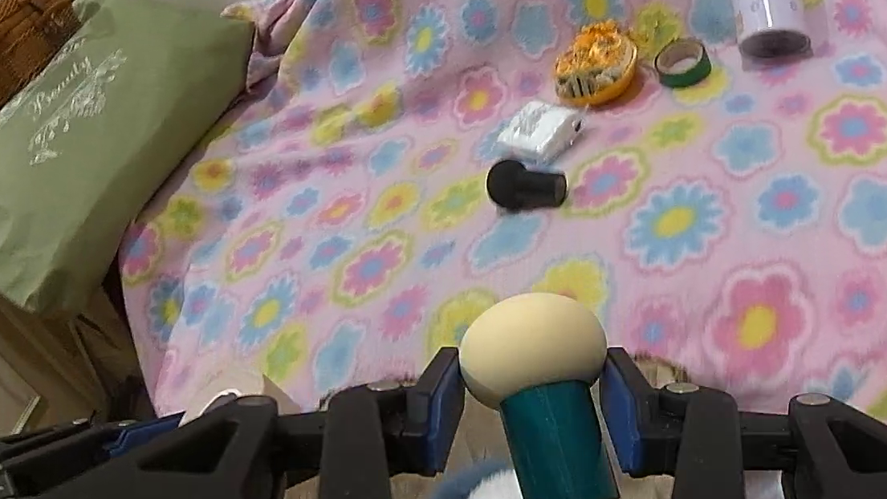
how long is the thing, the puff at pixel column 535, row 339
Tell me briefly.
Roughly 3.2 centimetres.
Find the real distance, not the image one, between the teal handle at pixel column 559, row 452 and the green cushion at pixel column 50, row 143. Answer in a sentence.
My estimate is 66.3 centimetres.
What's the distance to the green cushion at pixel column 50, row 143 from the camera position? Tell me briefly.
49.0 centimetres, roughly.
